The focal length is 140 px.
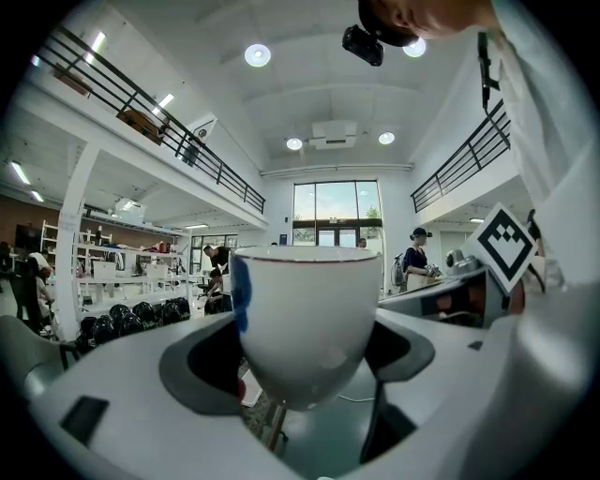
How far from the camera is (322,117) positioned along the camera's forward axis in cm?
388.4

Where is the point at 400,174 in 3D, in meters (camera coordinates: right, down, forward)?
(4.177, -2.797, 4.878)

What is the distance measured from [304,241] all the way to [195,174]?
163.70 inches

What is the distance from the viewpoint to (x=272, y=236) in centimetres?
559.2

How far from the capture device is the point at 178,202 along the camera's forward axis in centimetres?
314.2

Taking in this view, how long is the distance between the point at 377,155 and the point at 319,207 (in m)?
3.343

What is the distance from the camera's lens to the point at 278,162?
5.853 m

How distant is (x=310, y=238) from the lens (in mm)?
5511

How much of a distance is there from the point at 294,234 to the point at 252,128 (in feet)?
14.480

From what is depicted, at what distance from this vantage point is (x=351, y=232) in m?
5.255

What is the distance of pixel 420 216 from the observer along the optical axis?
13.560 ft

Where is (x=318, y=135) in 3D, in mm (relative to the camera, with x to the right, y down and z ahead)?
(608, -3622, 4150)

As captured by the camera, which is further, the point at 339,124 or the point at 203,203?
the point at 339,124

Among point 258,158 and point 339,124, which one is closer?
point 339,124

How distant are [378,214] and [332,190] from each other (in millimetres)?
2077

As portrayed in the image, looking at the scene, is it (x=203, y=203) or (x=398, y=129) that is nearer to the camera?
(x=203, y=203)

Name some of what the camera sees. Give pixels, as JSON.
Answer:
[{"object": "cup", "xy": [306, 315]}]

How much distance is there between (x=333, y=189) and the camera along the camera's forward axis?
561.8 cm
